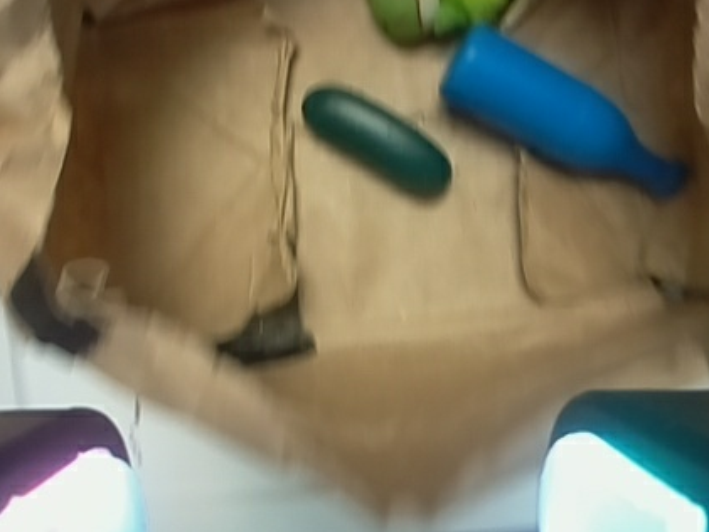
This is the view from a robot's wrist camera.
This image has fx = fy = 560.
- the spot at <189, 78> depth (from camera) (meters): 0.26
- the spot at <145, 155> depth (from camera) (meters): 0.26
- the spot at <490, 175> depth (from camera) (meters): 0.26
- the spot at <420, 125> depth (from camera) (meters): 0.26
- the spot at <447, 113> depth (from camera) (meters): 0.26
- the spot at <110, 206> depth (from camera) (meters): 0.25
